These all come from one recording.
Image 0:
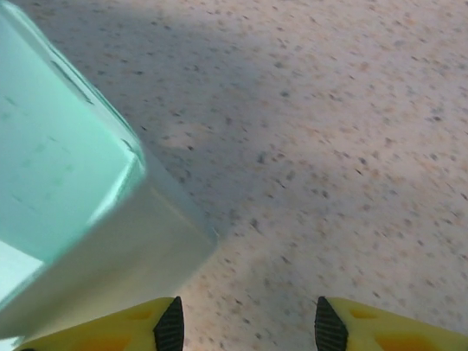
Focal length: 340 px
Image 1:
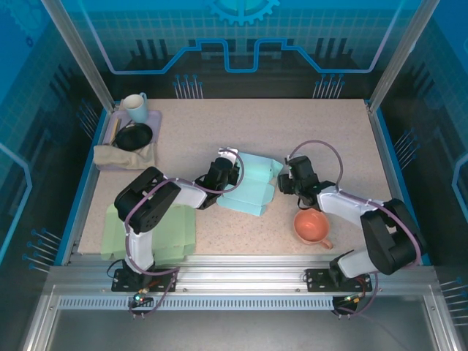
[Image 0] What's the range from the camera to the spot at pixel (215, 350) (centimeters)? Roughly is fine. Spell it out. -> fourteen centimetres
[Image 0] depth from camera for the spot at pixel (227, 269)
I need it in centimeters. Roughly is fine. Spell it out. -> fifteen centimetres
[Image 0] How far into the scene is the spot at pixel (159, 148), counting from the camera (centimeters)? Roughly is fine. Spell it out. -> seventeen centimetres
